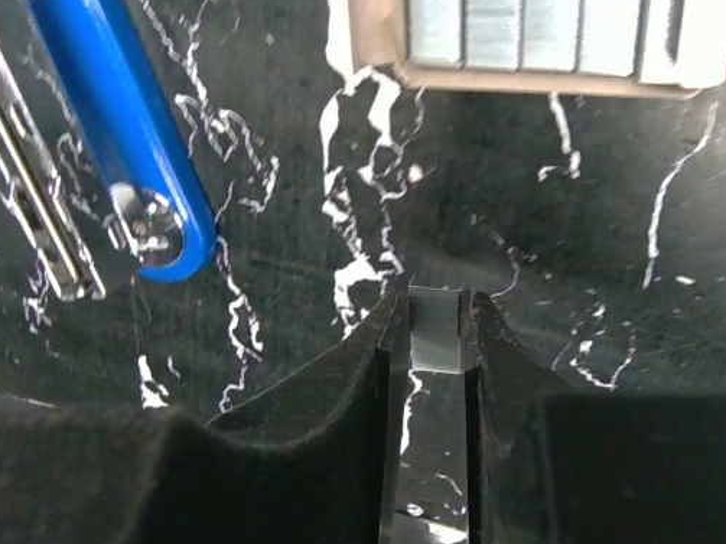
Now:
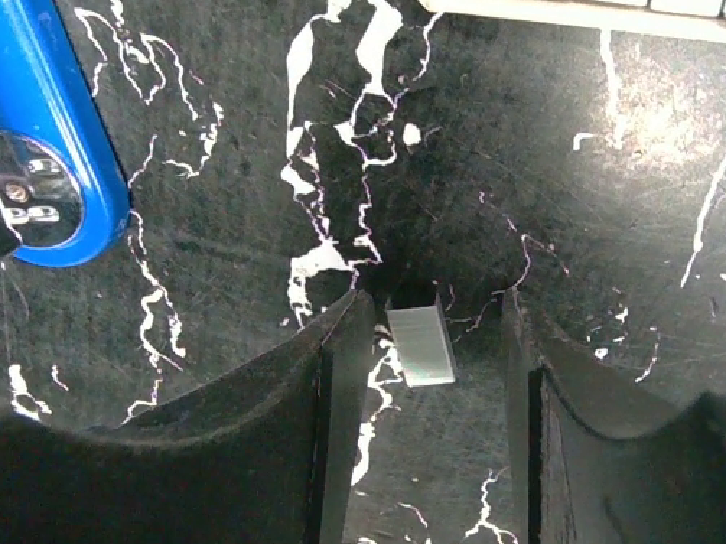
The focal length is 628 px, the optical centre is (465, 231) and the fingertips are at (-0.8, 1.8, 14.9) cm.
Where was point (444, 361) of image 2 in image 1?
[457, 351]
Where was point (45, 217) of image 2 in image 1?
[159, 244]
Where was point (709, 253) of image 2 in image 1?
[664, 259]
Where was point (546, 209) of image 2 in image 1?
[525, 227]
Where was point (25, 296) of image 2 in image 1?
[148, 303]
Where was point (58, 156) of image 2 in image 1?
[167, 200]
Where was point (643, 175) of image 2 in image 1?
[598, 198]
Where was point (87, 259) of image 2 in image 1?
[189, 274]
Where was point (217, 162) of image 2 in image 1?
[276, 200]
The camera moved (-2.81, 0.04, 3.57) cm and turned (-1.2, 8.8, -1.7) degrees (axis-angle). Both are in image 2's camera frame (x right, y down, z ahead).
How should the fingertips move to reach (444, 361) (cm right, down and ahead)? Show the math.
Same point in image 1: (457, 351)
Lens distortion: small
Corrected for the turn = (457, 351) rotated by (1.2, -8.8, 1.7) degrees = (356, 337)
Disparity in x = 356 - 444 = -88 px
Pixels from centre = 356 - 465 = -109 px
Depth = (focal length * move right - pixels from centre * move ahead) / disparity = (628 * (-2.81) - (-109) * 3.57) / (-88) = (-1764.68 - (-389.13)) / (-88) = -1375.55 / (-88) = 15.6 cm
Right of the camera = (x - centre x) * depth / focal length = (444 - 465) * 15.6 / 628 = -0.5 cm
Down from the camera = (y - centre y) * depth / focal length = (361 - 231) * 15.6 / 628 = 3.2 cm
Offset = (right, down, depth) - fingertips = (-0.5, 3.2, 15.6) - (-0.8, 1.8, 14.9) = (0.3, 1.4, 0.7) cm
Would the fingertips close on that exact spot? maybe
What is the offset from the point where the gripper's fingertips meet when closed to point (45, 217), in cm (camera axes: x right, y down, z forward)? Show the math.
Same point in image 1: (159, 244)
Lens distortion: small, but the point shifts too little to triangulate reliably
Estimated depth: about 13.6 cm
Right of the camera = (x - centre x) * depth / focal length = (45 - 465) * 13.6 / 628 = -9.1 cm
Down from the camera = (y - centre y) * depth / focal length = (217 - 231) * 13.6 / 628 = -0.3 cm
Offset = (right, down, depth) - fingertips = (-9.1, -0.3, 13.6) - (-0.8, 1.8, 14.9) = (-8.3, -2.1, -1.3) cm
Would the fingertips close on that exact spot? no
